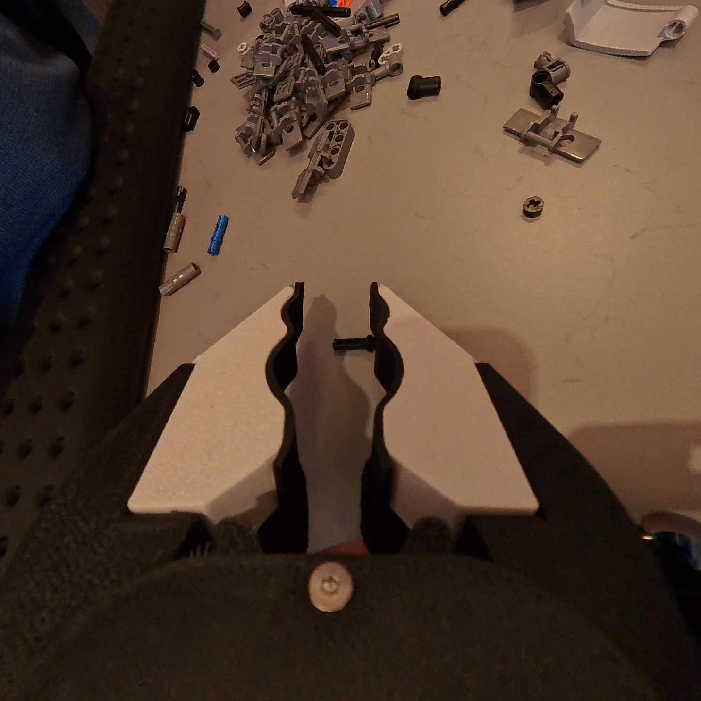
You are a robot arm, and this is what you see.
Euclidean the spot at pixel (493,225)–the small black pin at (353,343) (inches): 3
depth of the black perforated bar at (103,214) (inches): 9
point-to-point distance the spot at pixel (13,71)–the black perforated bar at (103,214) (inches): 3
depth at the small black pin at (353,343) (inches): 6
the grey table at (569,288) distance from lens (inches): 6
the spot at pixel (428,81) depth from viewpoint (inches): 7
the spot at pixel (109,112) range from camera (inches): 10
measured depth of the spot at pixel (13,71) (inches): 7
